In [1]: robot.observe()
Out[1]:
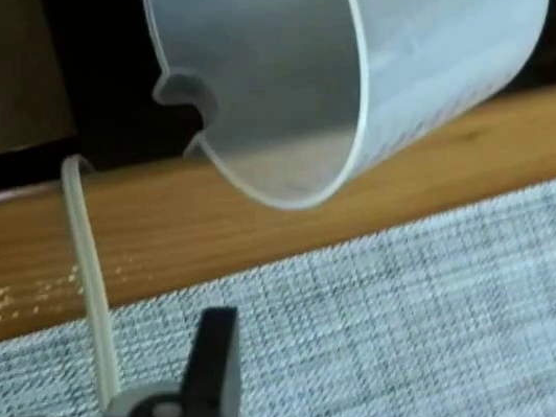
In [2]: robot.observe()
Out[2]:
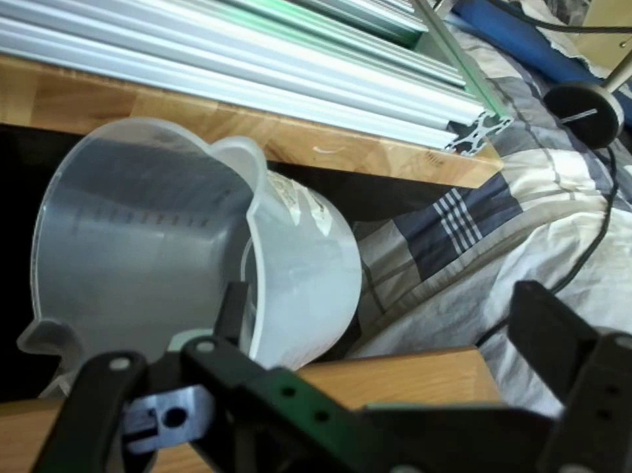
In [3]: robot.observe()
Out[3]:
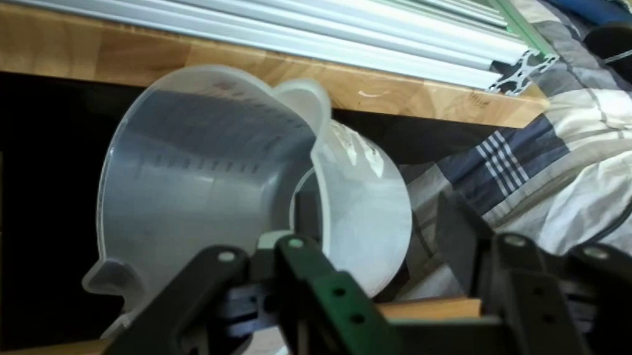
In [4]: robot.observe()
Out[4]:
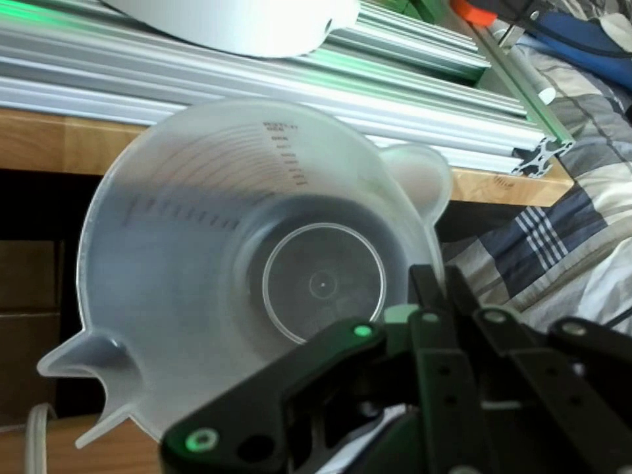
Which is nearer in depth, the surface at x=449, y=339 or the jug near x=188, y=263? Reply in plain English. Measured from the camera, the closer of the surface at x=449, y=339 and the jug near x=188, y=263 is the surface at x=449, y=339.
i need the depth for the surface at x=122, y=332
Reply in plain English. The surface at x=122, y=332 appears at a camera distance of 19.4 centimeters.
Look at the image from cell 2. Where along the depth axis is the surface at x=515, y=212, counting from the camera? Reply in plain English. The estimated depth of the surface at x=515, y=212 from the camera is 64.8 centimeters.
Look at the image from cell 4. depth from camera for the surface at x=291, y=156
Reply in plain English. The surface at x=291, y=156 is at a depth of 18.6 centimeters.
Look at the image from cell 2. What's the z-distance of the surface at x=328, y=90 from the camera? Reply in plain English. From the lens, the surface at x=328, y=90 is about 24.0 centimeters away.
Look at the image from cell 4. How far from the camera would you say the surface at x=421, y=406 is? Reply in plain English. The camera sees the surface at x=421, y=406 at a depth of 8.7 centimeters.
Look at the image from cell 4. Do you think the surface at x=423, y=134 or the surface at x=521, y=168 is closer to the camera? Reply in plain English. Depth-wise, of the surface at x=423, y=134 and the surface at x=521, y=168, the nearer is the surface at x=423, y=134.
